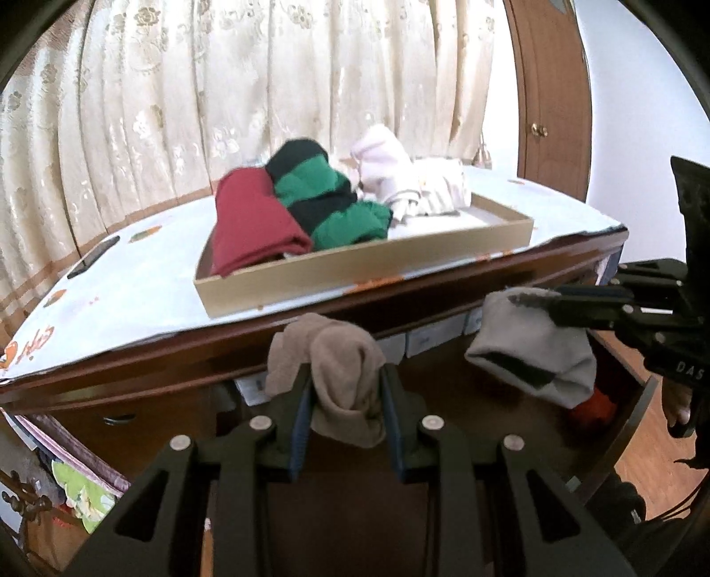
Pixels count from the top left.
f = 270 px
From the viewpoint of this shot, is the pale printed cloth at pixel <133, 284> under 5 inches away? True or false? False
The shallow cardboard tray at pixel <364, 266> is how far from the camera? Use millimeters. 188 millimeters
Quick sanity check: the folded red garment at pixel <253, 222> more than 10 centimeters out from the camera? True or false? True
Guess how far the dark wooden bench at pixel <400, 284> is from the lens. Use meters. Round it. 0.20 meters
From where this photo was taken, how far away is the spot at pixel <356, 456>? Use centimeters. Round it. 24 centimeters
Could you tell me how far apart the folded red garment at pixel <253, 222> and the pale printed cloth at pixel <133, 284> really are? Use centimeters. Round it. 19 centimeters
